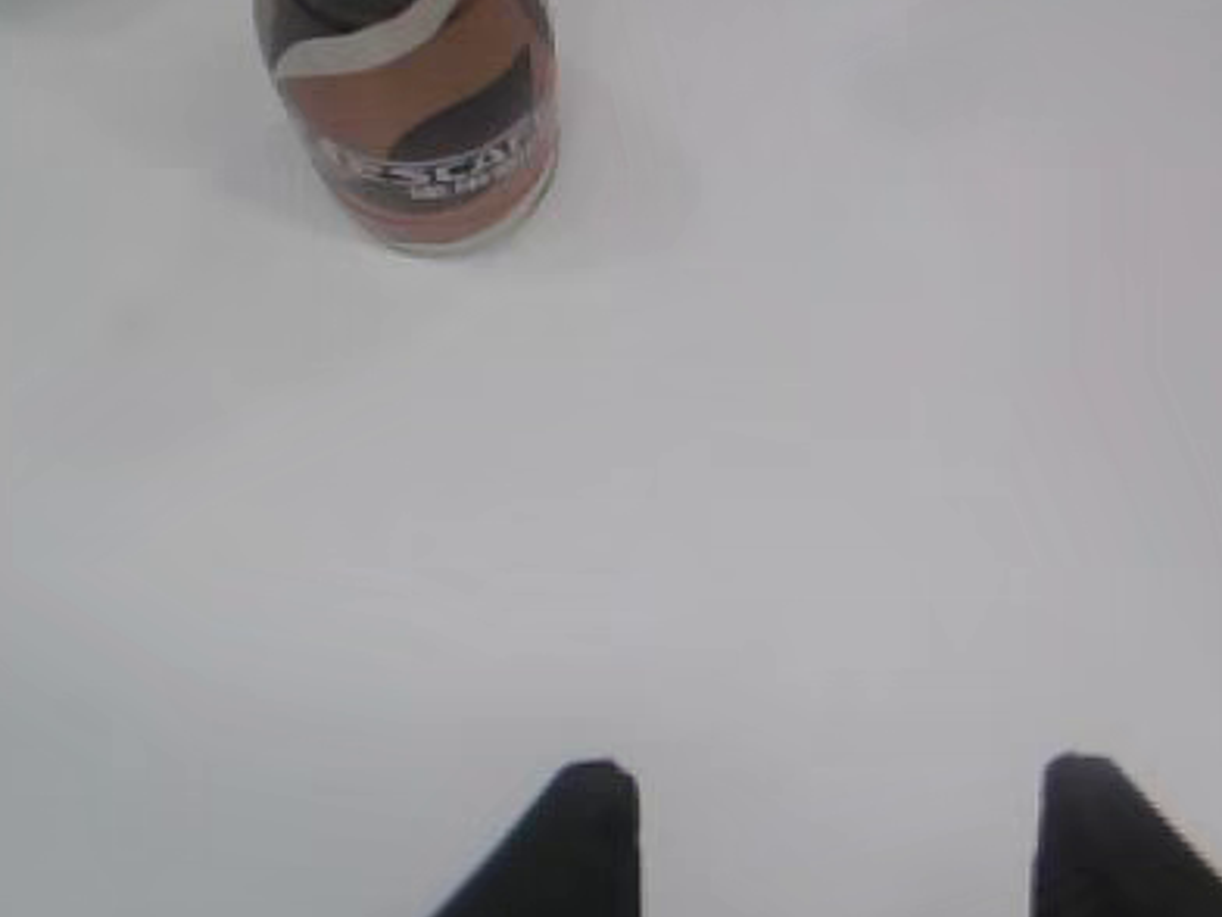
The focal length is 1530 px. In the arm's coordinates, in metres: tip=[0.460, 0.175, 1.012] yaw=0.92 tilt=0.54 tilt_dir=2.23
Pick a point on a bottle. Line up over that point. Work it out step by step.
Bottle: pixel (406, 35)
Going straight down, the gripper lands at: (666, 752)
Gap right in the image ≈ -0.054 m
Gap up in the image ≈ 0.131 m
Image right, in the arm's axes = (cos(yaw), sin(yaw)) = (cos(0.92), sin(0.92)) = (0.606, 0.796)
Image up, in the arm's axes = (-sin(yaw), cos(yaw)) = (-0.796, 0.606)
Move = gap right * image right + gap up * image up = -0.054 * (0.606, 0.796) + 0.131 * (-0.796, 0.606) = (-0.137, 0.036) m
New position = tip + move = (0.460, 0.175) + (-0.137, 0.036) = (0.323, 0.211) m
Distance to move = sqrt((-0.137)^2 + 0.036^2) = 0.142 m
Lined up to begin with (within 0.02 m)? 0.142 >= 0.02, so no
